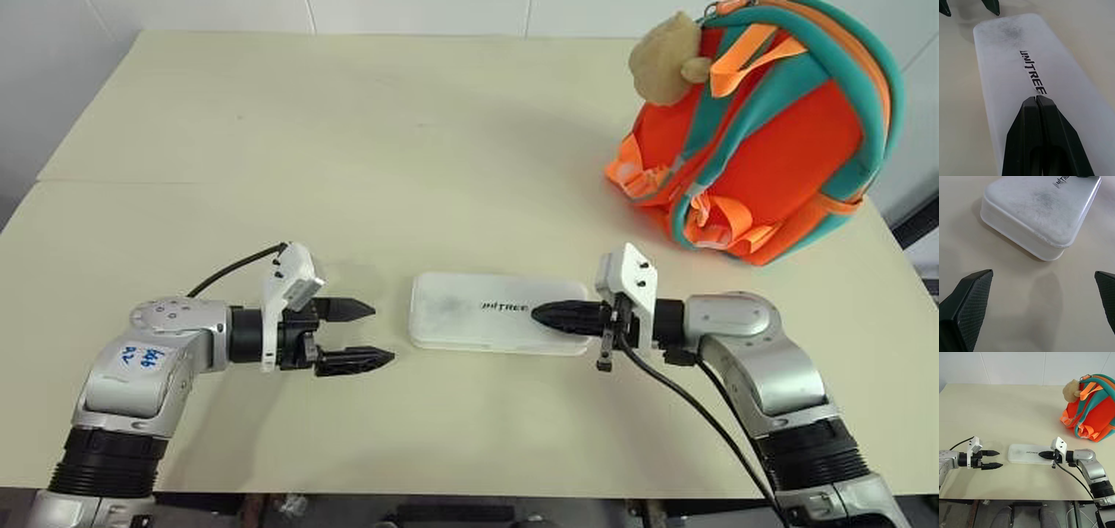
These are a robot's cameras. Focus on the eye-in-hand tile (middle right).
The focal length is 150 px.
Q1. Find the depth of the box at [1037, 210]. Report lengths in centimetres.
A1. 11.9

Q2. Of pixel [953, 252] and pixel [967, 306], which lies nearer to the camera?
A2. pixel [967, 306]

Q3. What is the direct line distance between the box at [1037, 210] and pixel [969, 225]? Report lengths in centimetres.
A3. 5.8

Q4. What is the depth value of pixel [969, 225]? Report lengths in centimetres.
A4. 13.0

